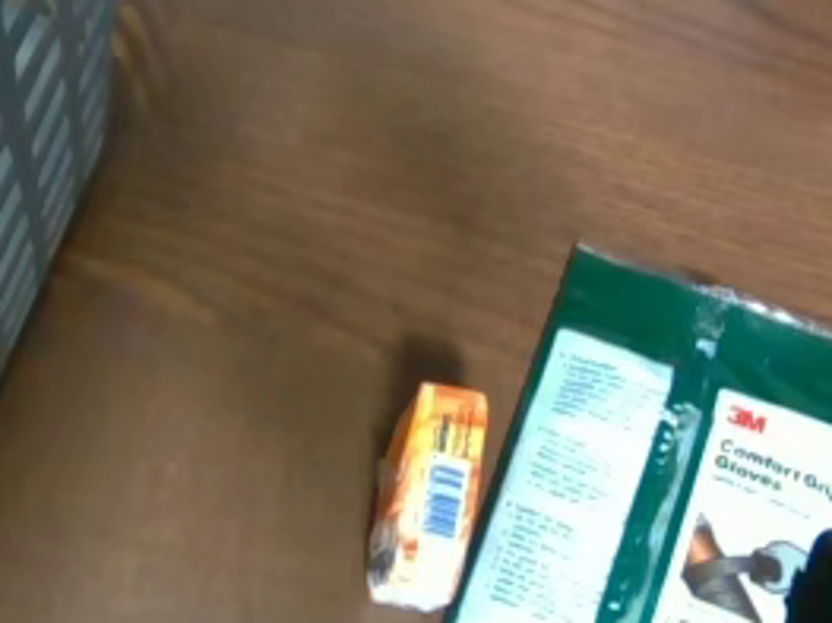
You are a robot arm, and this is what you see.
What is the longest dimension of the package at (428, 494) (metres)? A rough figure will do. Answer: 0.08 metres
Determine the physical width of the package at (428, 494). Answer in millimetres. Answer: 34 millimetres
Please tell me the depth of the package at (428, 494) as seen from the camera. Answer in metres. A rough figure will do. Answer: 0.36 metres
